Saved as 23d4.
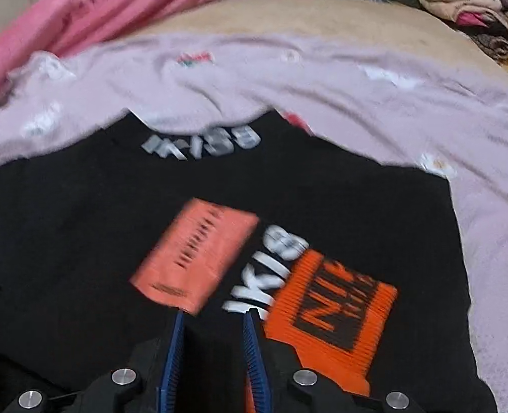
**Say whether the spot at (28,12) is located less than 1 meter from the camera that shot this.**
yep

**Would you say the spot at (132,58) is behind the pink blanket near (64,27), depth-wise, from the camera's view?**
nope

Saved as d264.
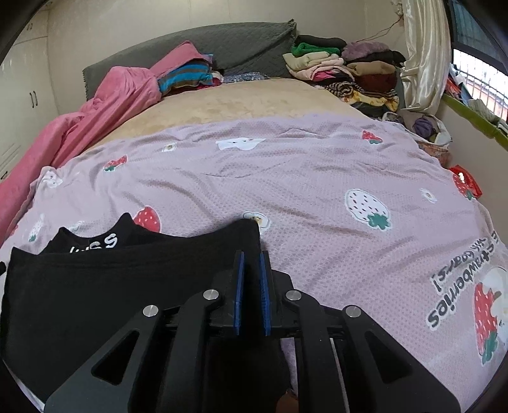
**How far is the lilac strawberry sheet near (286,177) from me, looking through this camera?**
0.268 meters

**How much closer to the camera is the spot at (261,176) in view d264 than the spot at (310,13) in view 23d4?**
0.543 meters

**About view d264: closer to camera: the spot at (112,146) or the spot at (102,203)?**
the spot at (102,203)

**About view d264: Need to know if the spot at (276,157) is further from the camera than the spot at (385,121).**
nope

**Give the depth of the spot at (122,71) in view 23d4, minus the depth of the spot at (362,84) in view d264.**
-0.679 meters

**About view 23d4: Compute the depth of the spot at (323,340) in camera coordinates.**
0.127 meters

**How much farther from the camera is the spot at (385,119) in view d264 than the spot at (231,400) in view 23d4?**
0.921 meters

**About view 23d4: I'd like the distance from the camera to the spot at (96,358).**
0.114 meters

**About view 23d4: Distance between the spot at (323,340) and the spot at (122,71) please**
0.431 meters

